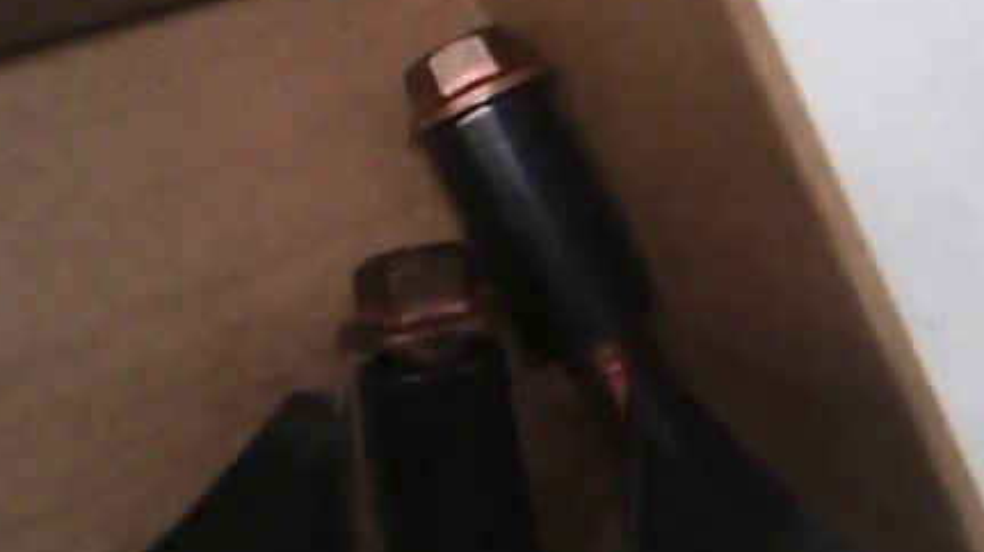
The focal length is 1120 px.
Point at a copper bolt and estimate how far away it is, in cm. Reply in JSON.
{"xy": [482, 65], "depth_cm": 14.1}
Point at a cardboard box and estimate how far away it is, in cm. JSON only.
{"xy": [76, 147], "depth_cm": 13.7}
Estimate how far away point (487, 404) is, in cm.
12.4
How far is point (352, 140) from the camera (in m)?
0.148
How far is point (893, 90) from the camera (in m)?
0.178
